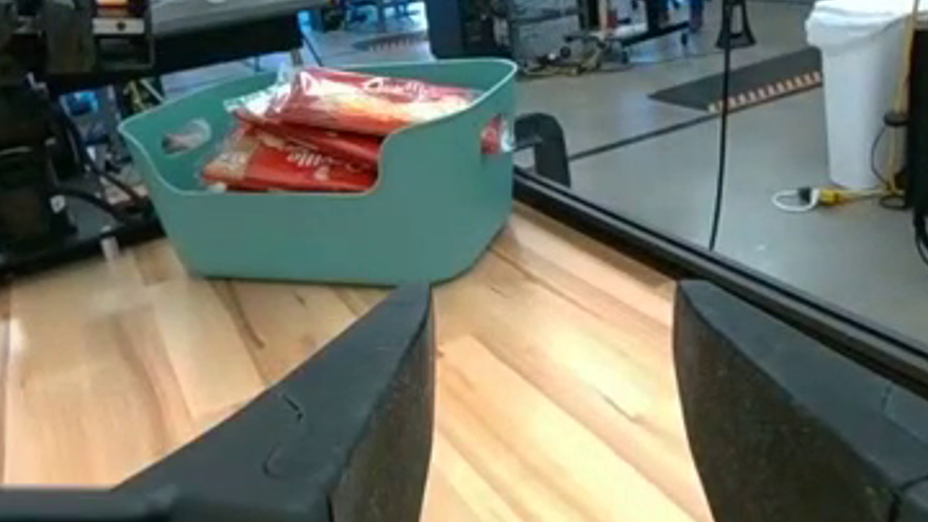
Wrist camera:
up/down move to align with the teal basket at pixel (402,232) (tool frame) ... Down by 0.171 m
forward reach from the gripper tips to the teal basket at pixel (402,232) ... 0.393 m
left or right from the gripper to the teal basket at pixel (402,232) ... Left
